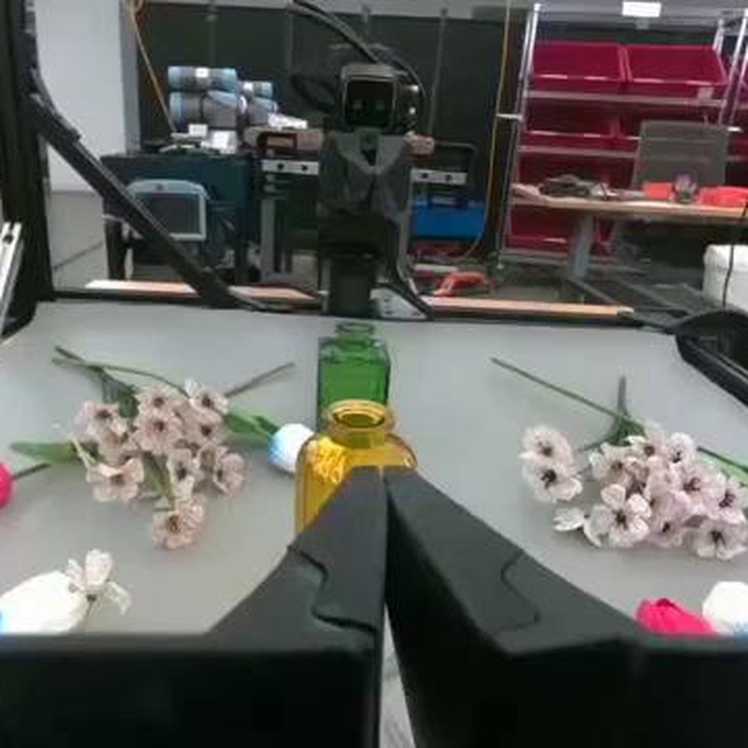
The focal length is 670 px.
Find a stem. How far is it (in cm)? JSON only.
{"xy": [256, 383], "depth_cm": 59.5}
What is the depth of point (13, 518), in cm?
39.7
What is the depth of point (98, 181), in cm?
70.9
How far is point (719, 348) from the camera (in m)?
0.724
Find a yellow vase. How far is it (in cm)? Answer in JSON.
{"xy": [356, 443], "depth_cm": 31.6}
